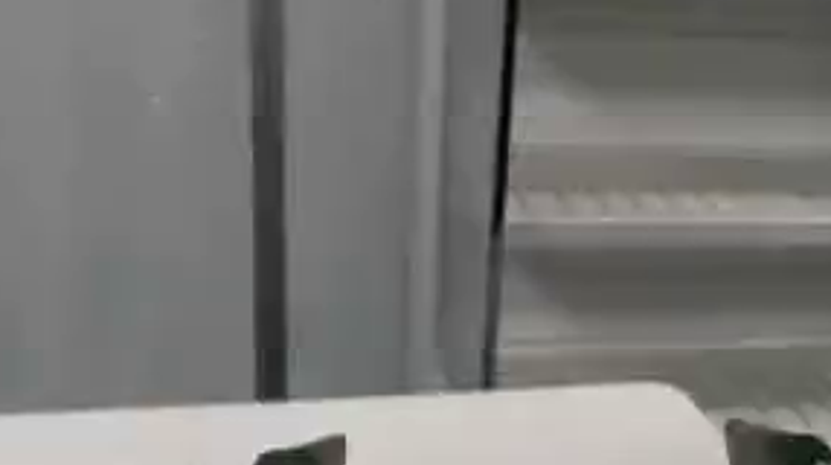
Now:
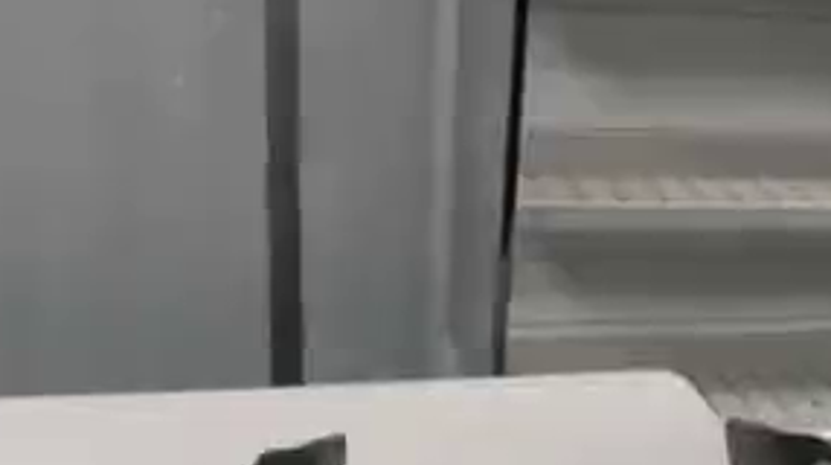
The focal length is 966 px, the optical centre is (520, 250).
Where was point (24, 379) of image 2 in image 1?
[7, 399]
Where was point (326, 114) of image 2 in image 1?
[313, 133]
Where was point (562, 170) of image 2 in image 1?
[550, 186]
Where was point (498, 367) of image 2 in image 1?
[487, 380]
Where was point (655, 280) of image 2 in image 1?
[640, 296]
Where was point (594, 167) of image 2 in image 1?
[580, 183]
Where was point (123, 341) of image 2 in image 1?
[108, 360]
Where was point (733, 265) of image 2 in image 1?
[718, 281]
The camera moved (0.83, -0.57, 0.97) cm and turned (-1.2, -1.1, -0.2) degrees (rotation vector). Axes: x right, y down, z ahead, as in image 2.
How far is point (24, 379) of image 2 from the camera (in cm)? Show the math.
Same point in image 1: (7, 399)
Lens distortion: small
Without the rotation = (7, 399) rotated by (1.2, 1.1, 0.2) degrees = (32, 375)
Parallax in x = 32 − 24 = 8 px, too small to triangulate
Depth ≈ 186.0 cm
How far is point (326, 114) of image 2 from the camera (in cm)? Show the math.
Same point in image 1: (313, 133)
Lens distortion: small
Without the rotation = (313, 133) rotated by (1.2, 1.1, 0.2) degrees = (332, 112)
Parallax in x = 332 − 326 = 6 px, too small to triangulate
Depth ≈ 182.5 cm
